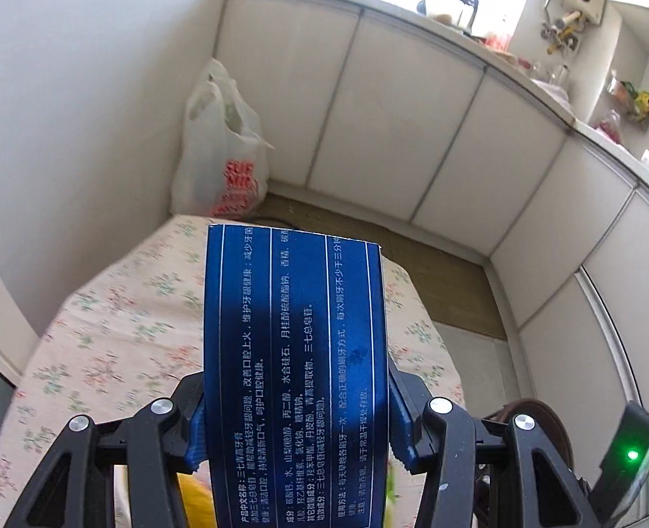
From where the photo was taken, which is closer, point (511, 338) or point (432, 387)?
point (432, 387)

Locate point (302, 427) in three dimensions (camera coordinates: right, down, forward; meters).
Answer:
(-0.006, 0.047, 0.077)

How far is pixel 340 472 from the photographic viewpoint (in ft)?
0.25

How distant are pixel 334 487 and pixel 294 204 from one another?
1051 mm

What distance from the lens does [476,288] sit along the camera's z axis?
42.38 inches

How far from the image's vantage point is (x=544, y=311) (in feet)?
2.44

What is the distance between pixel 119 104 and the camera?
42.4 centimetres

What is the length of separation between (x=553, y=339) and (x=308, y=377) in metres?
0.92

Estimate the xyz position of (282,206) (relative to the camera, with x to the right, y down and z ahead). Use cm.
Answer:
(-14.9, -20.7, 105.1)

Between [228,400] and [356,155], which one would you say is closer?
[228,400]

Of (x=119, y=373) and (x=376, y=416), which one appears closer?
(x=376, y=416)

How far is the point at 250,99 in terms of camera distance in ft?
2.67

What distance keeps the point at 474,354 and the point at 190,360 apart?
836 millimetres

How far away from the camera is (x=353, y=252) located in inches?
3.83

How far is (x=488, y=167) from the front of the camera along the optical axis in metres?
0.88

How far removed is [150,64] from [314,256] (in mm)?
681

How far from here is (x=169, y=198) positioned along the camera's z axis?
0.81 m

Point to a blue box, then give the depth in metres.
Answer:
[296, 372], 0.081 metres
